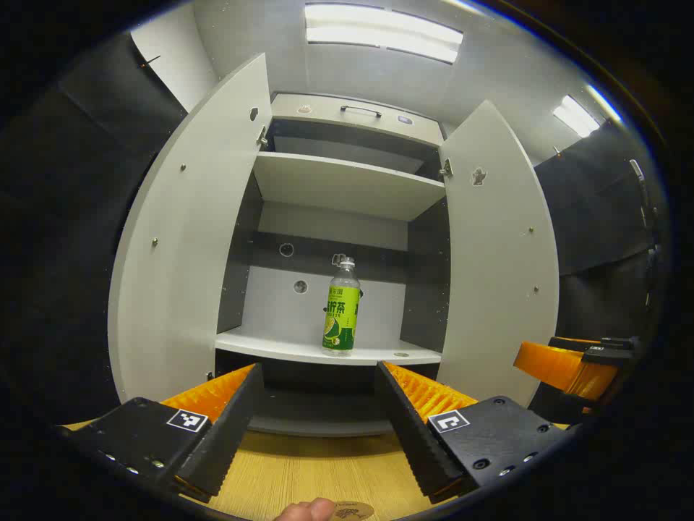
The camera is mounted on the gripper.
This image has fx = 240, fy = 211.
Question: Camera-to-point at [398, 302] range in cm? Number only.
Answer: 68.0

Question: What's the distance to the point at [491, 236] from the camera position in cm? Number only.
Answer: 34.7

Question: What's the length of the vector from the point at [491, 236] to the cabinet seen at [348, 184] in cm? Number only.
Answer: 35.6

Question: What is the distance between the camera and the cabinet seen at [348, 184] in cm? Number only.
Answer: 53.8

